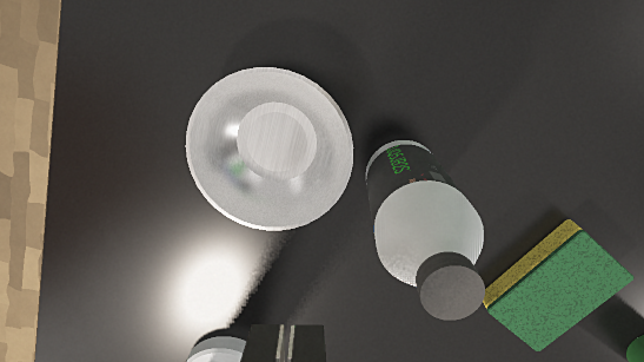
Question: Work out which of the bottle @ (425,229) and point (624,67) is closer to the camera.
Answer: bottle @ (425,229)

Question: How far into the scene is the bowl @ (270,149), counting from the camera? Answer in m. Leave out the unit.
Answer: 0.349

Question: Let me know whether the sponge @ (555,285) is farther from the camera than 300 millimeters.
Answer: Yep.

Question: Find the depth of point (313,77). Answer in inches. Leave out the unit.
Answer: 13.1

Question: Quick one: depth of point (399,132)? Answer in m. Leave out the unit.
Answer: 0.343

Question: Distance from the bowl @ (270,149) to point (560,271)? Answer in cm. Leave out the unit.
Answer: 27.0

